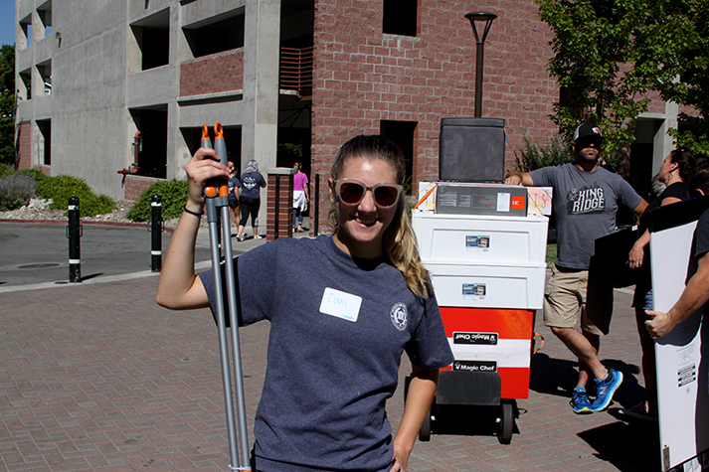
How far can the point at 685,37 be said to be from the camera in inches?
523

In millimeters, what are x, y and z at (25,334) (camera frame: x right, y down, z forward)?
(-3630, 1086, 7492)

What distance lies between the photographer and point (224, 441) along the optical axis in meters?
4.67

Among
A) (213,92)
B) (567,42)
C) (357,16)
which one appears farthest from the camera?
(213,92)

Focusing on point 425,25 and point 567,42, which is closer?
point 567,42

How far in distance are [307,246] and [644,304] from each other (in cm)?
370

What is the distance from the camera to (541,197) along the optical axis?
474 centimetres

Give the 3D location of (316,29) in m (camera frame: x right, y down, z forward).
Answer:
(-0.95, -5.22, 17.16)

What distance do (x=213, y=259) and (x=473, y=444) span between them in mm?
3379

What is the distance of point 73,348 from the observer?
695 cm

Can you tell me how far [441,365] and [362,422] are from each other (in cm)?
41

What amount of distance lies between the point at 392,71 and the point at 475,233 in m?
13.9

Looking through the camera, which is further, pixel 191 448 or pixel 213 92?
pixel 213 92

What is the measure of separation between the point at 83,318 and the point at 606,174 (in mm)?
6260

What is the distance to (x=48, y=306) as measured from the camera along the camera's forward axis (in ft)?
29.5

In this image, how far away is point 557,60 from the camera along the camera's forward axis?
566 inches

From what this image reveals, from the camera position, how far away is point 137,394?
558 centimetres

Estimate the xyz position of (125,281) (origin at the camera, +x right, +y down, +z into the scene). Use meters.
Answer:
(-3.73, 0.75, 11.07)

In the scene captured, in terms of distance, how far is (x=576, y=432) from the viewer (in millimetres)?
5020

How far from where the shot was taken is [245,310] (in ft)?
6.92

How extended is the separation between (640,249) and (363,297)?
3.59 metres

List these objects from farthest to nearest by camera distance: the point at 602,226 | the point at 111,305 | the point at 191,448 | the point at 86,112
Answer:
the point at 86,112, the point at 111,305, the point at 602,226, the point at 191,448

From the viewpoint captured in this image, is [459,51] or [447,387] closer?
[447,387]
